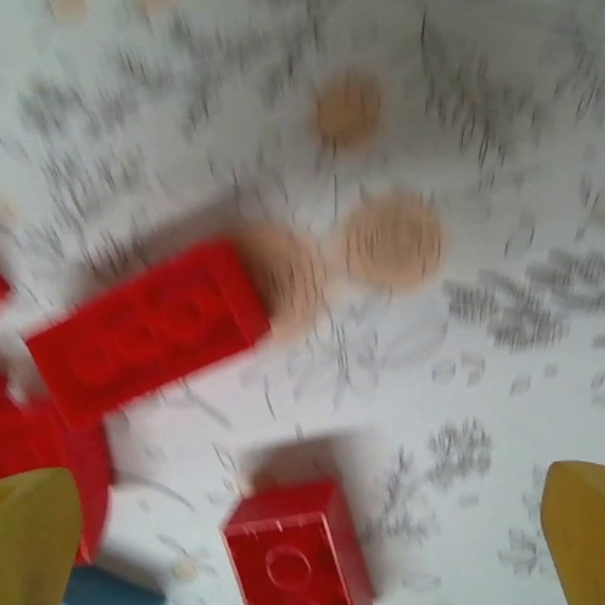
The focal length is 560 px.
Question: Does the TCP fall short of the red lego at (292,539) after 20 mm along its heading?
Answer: Yes

